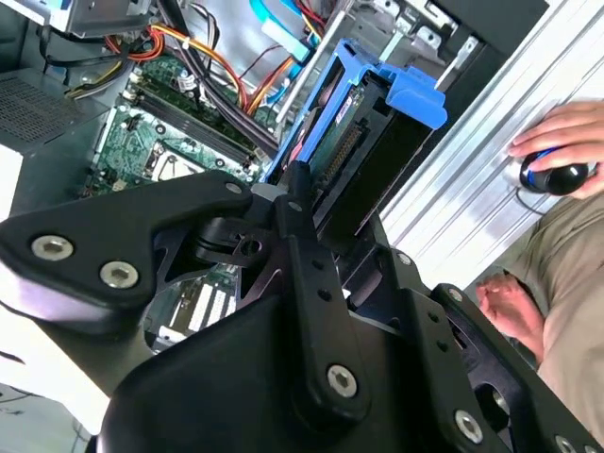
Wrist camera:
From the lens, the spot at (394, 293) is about 11cm away.
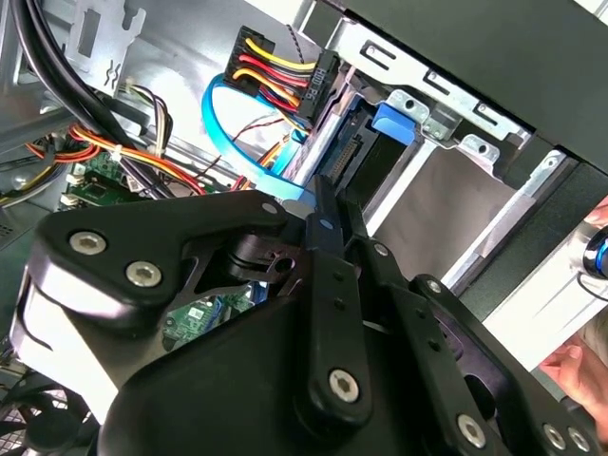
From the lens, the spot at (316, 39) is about 12cm away.
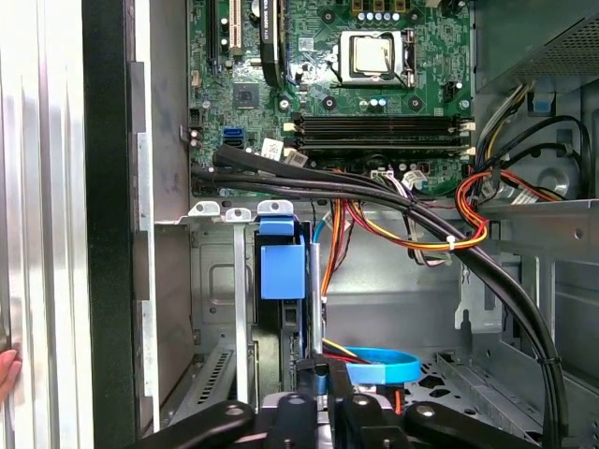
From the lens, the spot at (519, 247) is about 26cm away.
